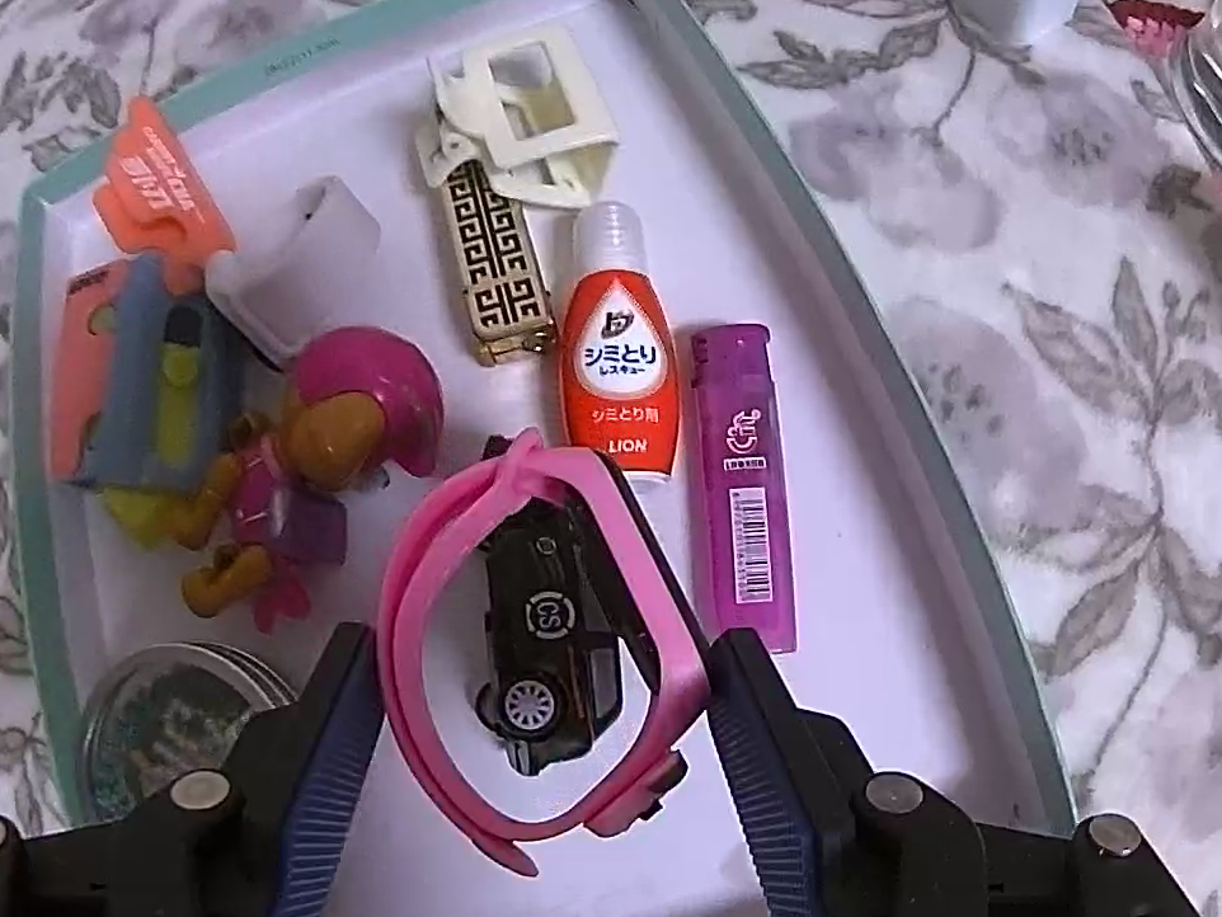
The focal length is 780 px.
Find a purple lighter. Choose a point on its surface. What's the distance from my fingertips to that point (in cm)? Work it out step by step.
Where the fingertips would meet: at (544, 651), depth ≈ 12.9 cm
Purple lighter: at (741, 483), depth ≈ 17.4 cm
Forward = object depth − fingertip depth = 17.4 − 12.9 = 4.5 cm
Right of the fingertips ≈ 4.5 cm
Down from the fingertips ≈ -2.6 cm
Total distance = √(forward² + right² + down²) = √(4.5² + 4.5² + (-2.6)²) = 6.9 cm
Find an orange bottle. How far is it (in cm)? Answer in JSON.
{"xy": [616, 356], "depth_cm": 17.9}
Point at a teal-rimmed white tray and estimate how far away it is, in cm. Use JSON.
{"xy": [873, 558], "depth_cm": 17.5}
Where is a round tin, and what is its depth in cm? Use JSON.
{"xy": [169, 711], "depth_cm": 16.5}
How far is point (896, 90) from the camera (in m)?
0.216
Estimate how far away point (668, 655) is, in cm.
10.9
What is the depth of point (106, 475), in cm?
18.4
